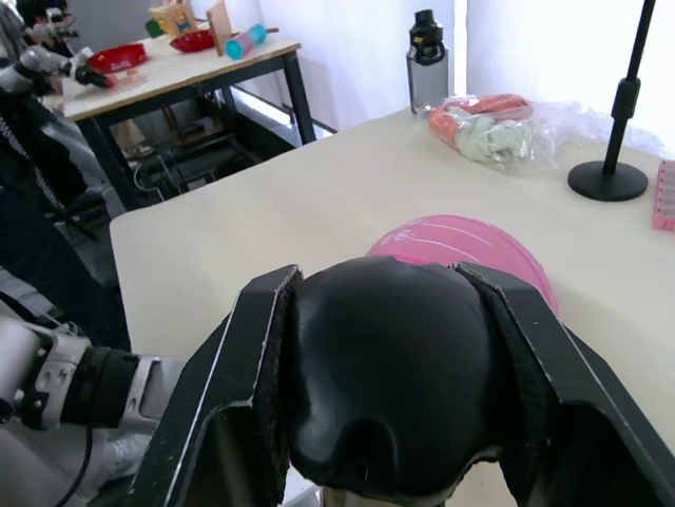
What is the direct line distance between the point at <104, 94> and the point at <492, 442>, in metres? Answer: 1.684 metres.
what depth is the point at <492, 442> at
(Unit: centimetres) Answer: 6.3 centimetres.
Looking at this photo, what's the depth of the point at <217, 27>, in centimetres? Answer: 158.6 centimetres.
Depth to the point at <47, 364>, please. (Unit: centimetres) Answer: 30.3 centimetres.
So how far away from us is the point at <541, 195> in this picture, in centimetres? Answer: 61.5 centimetres.
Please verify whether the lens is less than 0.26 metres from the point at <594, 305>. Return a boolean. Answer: False
